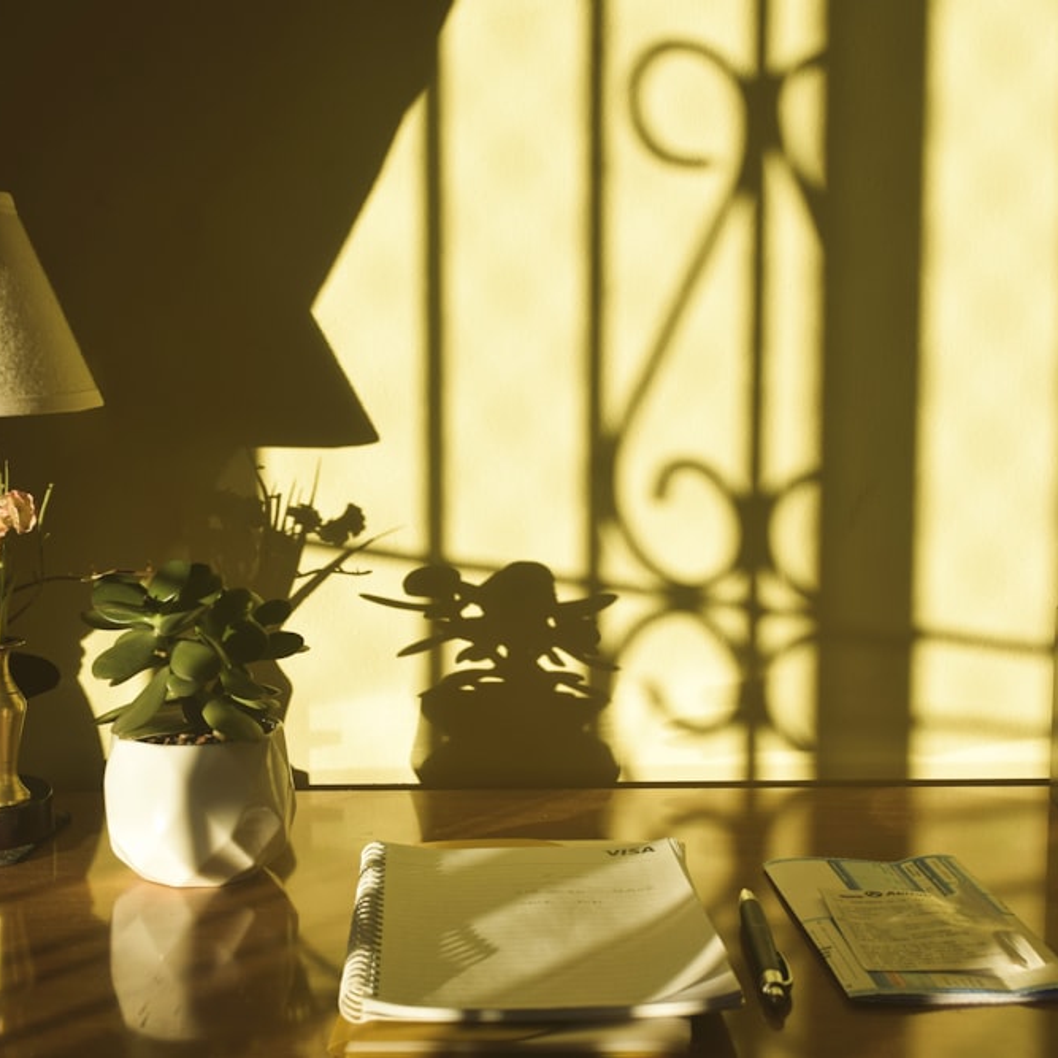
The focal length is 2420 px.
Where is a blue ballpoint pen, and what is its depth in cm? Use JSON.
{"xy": [763, 952], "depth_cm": 110.1}
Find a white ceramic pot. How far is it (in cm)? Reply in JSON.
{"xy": [199, 808], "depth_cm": 118.8}
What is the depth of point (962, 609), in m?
1.384
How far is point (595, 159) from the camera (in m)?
1.345
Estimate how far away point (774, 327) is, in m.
1.360
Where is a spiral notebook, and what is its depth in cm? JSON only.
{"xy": [530, 936], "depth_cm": 110.5}
